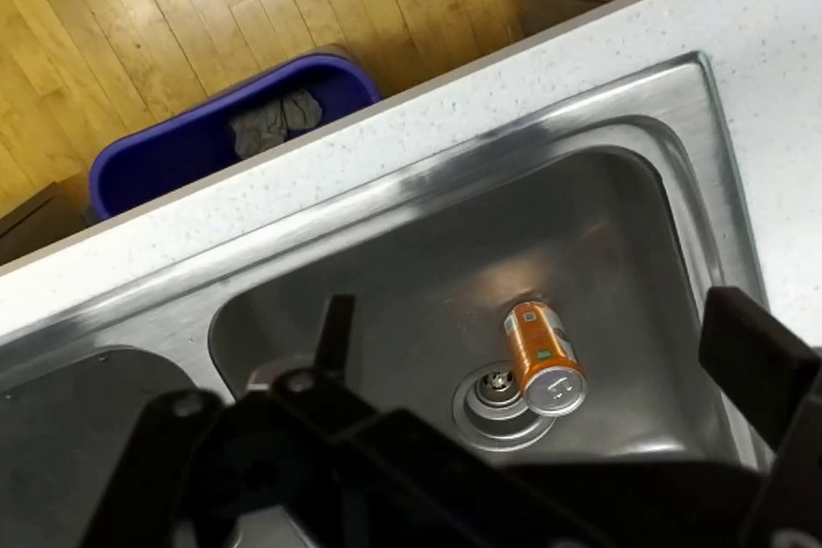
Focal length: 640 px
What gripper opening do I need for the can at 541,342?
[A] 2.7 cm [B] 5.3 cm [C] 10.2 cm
B
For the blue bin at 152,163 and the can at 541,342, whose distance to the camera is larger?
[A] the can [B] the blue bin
B
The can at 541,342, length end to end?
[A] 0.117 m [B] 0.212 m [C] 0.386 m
A
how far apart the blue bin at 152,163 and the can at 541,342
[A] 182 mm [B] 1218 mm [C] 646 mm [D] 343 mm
C
